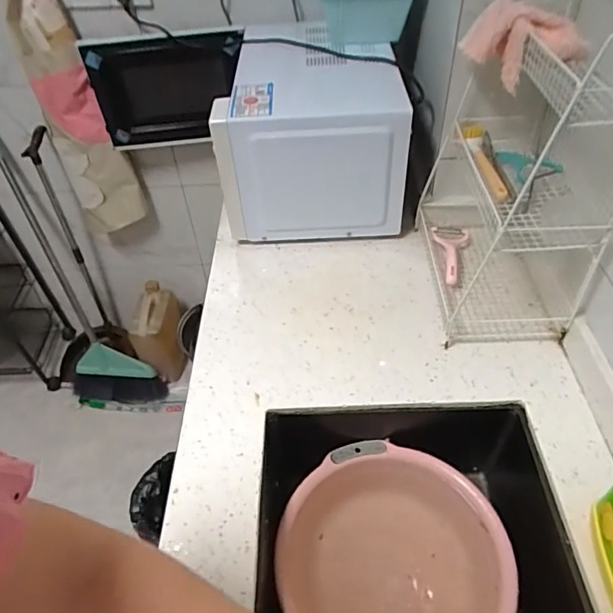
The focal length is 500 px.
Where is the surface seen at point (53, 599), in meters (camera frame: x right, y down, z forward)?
(-0.128, 0.148, 0.253)

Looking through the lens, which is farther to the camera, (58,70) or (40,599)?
(58,70)

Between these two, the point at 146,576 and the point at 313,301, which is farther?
the point at 313,301

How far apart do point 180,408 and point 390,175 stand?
3.629ft

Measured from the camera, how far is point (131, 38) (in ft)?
3.336

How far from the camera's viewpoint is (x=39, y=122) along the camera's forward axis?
123.8 cm

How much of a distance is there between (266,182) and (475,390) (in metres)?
0.492

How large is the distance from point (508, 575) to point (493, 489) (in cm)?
19.8

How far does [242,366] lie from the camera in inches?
30.57

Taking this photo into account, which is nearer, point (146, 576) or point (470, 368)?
point (146, 576)

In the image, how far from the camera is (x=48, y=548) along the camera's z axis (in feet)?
0.867

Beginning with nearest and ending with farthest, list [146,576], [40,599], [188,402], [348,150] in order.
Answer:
[40,599] < [146,576] < [188,402] < [348,150]

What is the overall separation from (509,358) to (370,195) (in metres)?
0.368

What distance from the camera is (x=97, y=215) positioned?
1403 mm

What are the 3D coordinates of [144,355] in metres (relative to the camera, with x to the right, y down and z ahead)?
(-0.521, 0.159, 1.604)

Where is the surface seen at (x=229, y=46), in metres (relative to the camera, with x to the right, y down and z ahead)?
(-0.162, -0.545, 1.049)

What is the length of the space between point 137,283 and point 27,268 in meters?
0.360

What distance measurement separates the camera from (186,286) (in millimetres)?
1684

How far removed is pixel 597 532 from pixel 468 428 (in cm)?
23.3

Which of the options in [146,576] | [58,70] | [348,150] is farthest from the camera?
[58,70]

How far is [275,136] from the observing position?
805 millimetres

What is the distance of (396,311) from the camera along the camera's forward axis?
844 millimetres

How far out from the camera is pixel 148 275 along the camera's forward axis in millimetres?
1679
